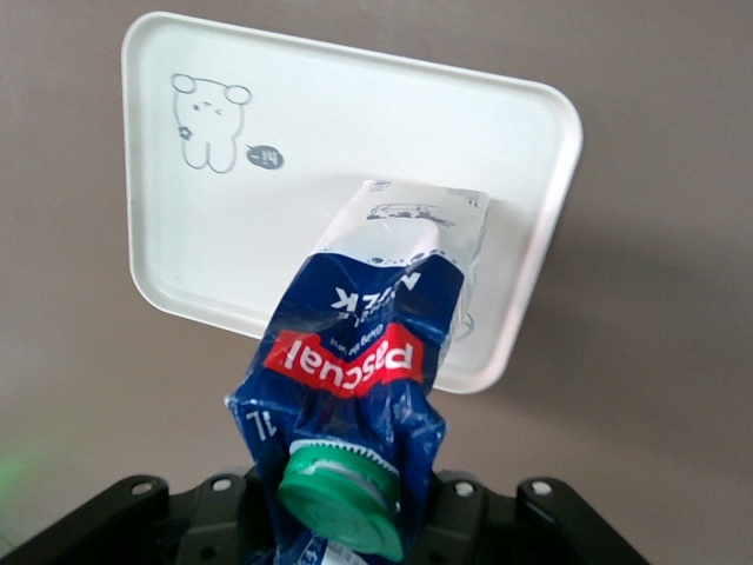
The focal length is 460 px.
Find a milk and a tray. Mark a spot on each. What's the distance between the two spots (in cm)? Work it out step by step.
Milk: pixel (377, 343), depth: about 13.3 cm
Tray: pixel (237, 237), depth: about 35.4 cm
Gap across the image: about 12.2 cm
Depth gap = 35.4 - 13.3 = 22.1 cm
Total distance = sqrt(gap across the image^2 + depth gap^2) = sqrt(12.2^2 + 22.1^2) = 25.2 cm
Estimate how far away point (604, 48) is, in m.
0.260
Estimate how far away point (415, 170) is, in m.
0.306
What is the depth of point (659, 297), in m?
0.303
